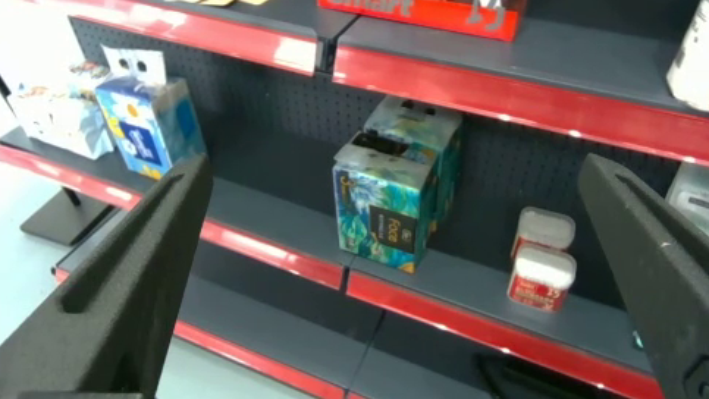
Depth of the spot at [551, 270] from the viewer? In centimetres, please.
It's 67.7 cm away.
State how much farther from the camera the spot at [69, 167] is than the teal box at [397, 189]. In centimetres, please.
About 25.7 cm further away.
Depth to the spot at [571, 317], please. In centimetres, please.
The depth is 70.9 cm.
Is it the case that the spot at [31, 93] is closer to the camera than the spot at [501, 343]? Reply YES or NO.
NO.
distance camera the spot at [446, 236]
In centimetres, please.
80.8 cm.
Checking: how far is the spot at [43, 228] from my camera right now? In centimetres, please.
Around 132.1 cm.
